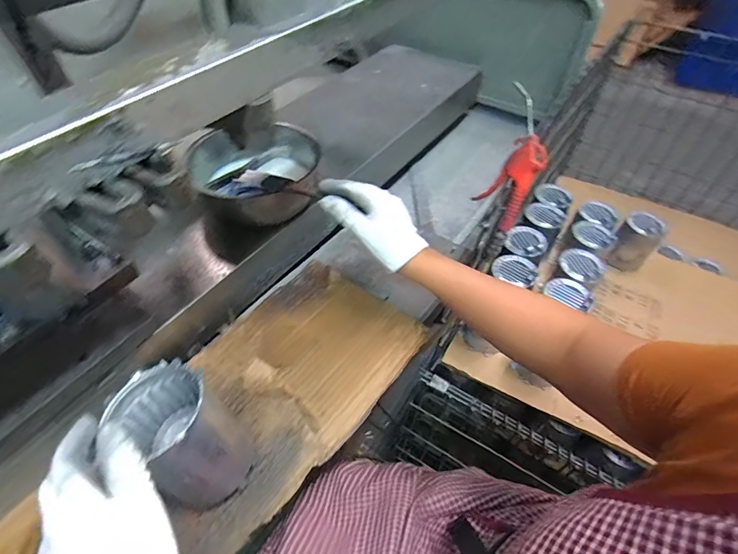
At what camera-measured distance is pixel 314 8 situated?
1.269 feet

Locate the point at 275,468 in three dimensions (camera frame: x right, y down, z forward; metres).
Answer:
(-0.097, 0.199, 0.433)

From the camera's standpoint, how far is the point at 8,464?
393mm

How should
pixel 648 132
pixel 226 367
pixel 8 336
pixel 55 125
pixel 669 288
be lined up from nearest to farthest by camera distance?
pixel 55 125, pixel 8 336, pixel 226 367, pixel 669 288, pixel 648 132

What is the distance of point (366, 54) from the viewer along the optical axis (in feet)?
3.63

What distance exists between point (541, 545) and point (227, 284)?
0.45m

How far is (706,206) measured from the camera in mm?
1197

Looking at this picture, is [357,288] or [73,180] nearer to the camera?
[73,180]

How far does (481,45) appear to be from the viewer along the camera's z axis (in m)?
1.10

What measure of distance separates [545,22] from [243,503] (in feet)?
3.41

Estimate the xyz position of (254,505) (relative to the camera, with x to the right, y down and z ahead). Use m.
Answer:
(-0.112, 0.223, 0.407)

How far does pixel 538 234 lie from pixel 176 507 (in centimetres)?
78.0

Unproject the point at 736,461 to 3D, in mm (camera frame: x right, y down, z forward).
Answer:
(193, 97, 219)

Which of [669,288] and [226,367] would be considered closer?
[226,367]

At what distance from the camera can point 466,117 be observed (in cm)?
102.9

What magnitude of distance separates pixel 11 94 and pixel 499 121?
984mm

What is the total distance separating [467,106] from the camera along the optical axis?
1002 mm

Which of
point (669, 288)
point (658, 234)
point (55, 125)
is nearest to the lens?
point (55, 125)

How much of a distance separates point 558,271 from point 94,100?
0.78 meters

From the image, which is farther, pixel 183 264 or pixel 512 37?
pixel 512 37

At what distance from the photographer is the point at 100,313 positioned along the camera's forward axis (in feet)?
1.49

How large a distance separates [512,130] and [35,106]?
0.99 metres

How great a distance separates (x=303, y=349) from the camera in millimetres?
525
